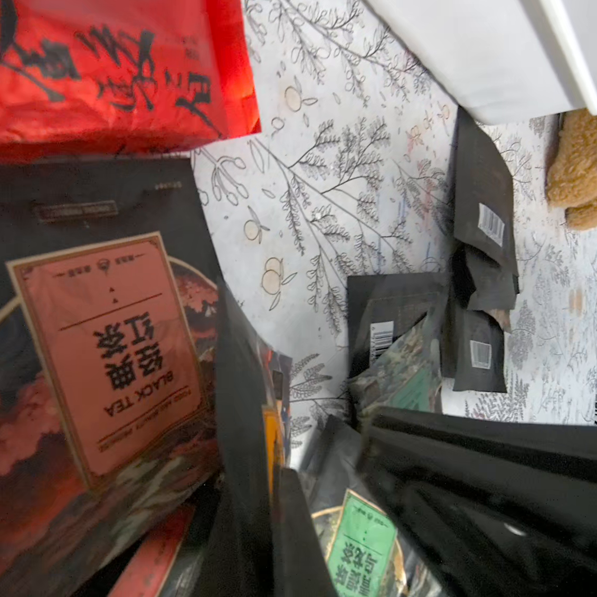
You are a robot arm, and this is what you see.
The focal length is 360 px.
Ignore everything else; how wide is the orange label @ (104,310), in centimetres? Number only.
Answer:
3.5
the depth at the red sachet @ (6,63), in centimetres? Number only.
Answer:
6.3
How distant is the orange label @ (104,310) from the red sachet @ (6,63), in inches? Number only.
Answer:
1.9
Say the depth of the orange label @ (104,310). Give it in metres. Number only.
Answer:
0.086
